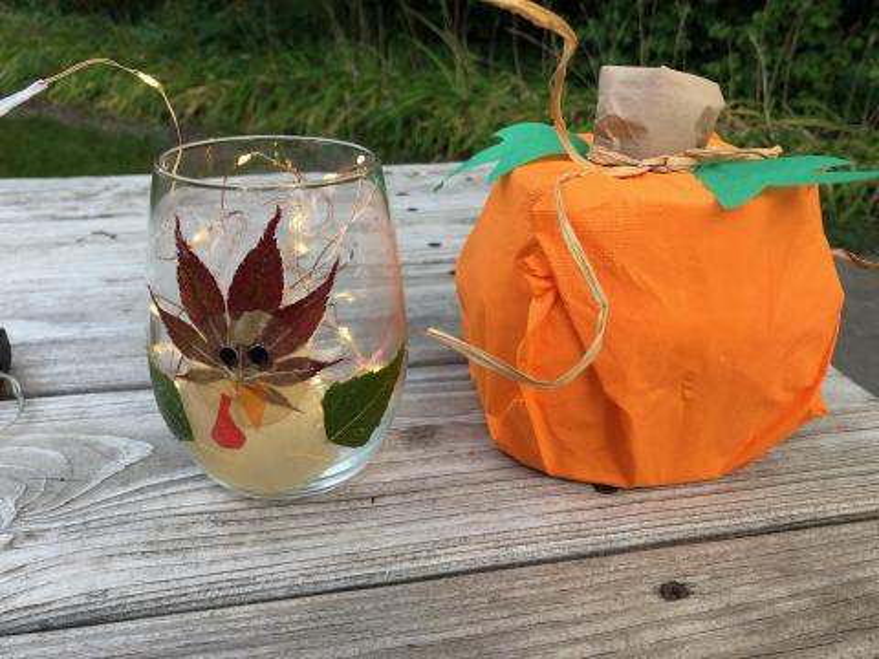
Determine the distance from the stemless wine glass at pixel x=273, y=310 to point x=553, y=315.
10.4cm.
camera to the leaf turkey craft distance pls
45.1cm.
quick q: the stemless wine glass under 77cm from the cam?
Yes.
